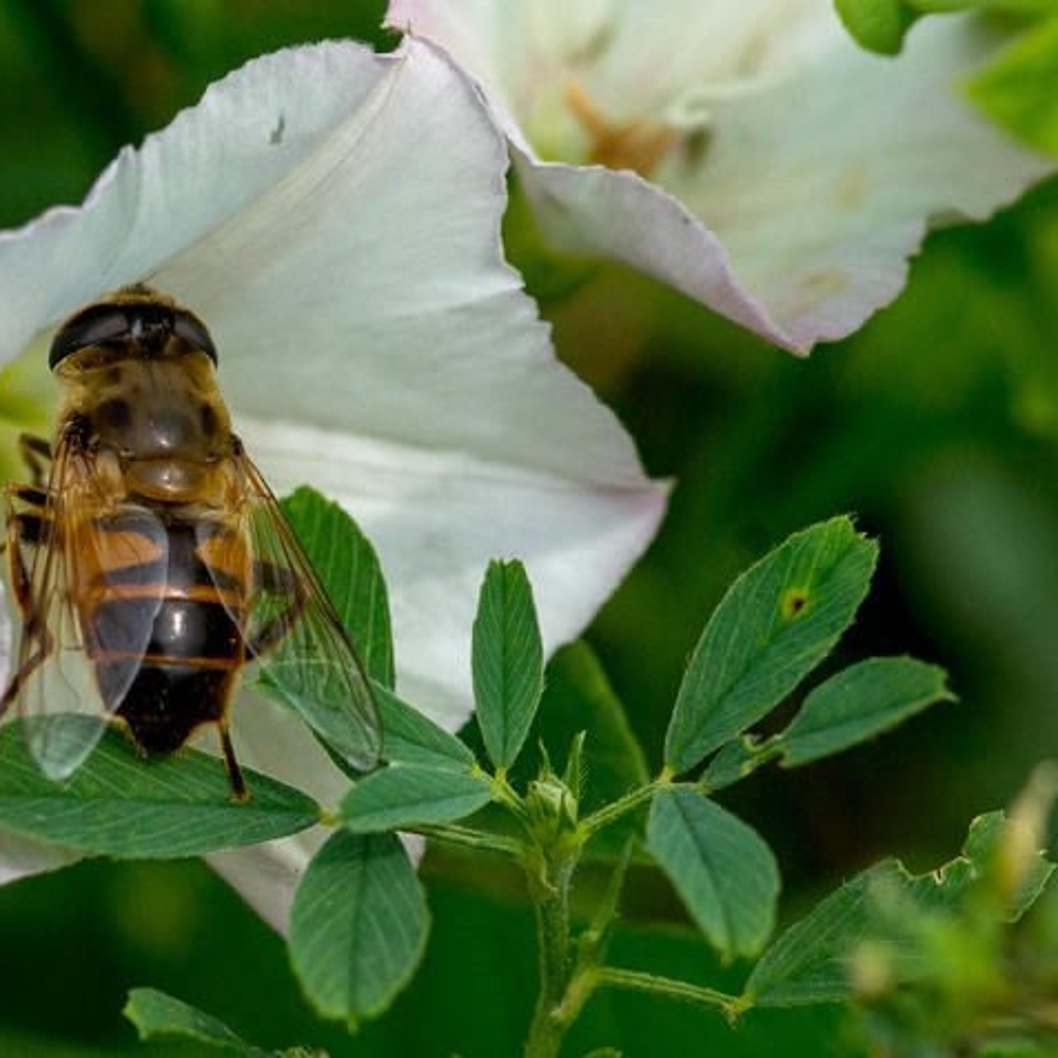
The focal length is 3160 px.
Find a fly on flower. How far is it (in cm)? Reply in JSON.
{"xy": [160, 557], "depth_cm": 8.6}
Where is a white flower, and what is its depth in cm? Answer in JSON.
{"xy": [307, 382], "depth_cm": 9.7}
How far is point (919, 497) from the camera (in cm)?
14.4
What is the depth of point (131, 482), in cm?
8.9
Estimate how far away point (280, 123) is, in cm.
8.5
